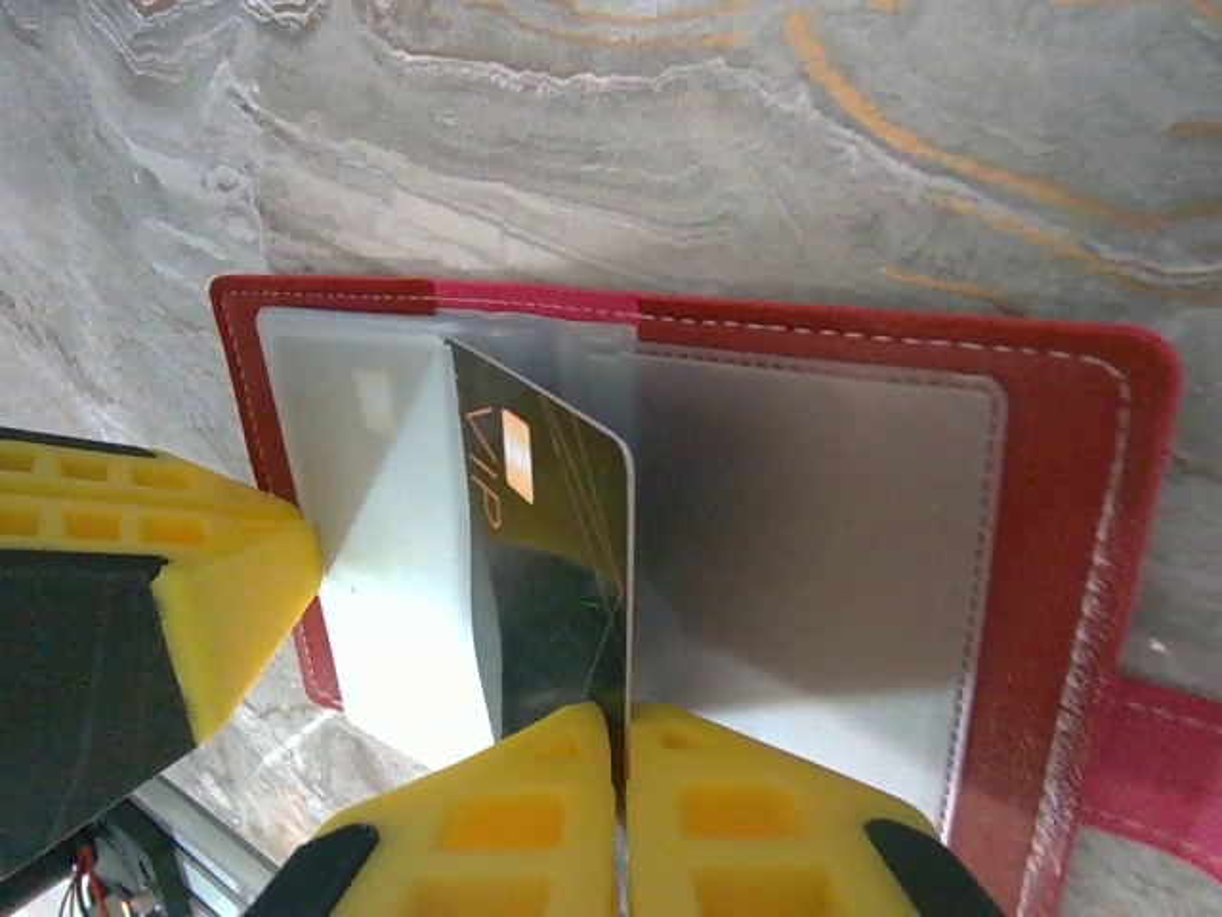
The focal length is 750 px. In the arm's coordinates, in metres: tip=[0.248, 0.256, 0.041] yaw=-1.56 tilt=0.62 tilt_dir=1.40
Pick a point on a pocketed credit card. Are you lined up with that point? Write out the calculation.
Pocketed credit card: pixel (548, 472)
Where the gripper would land, going straight down: (723, 639)
Error right in the image: about -0.017 m
Error up in the image: about 0.029 m
Image right, in the arm's axes = (cos(yaw), sin(yaw)) = (cos(-1.56), sin(-1.56)) = (0.011, -1.000)
Image up, in the arm's axes = (-sin(yaw), cos(yaw)) = (1.000, 0.011)
Move = error right * image right + error up * image up = -0.017 * (0.011, -1.000) + 0.029 * (1.000, 0.011) = (0.029, 0.017) m
Target = tip + move = (0.248, 0.256) + (0.029, 0.017) = (0.277, 0.273) m
Distance to move = sqrt(0.029^2 + 0.017^2) = 0.034 m
Lined up (within 0.02 m)? 0.034 >= 0.02, so no
